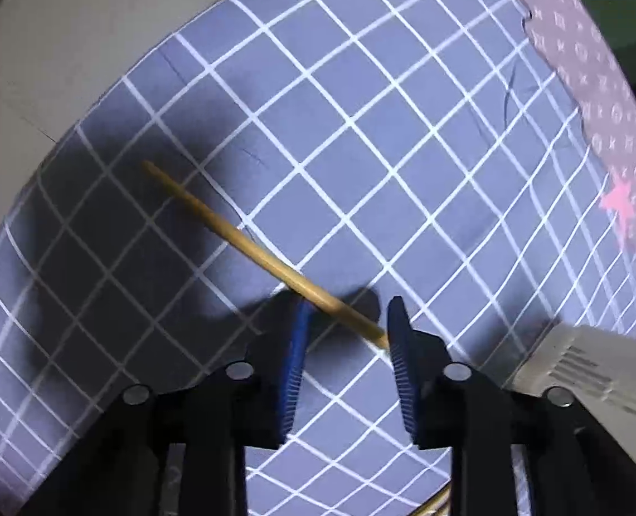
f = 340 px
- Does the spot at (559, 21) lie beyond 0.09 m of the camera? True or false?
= True
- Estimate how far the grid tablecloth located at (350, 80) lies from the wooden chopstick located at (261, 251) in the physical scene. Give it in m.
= 0.075
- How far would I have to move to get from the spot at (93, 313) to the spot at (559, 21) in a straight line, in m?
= 0.304
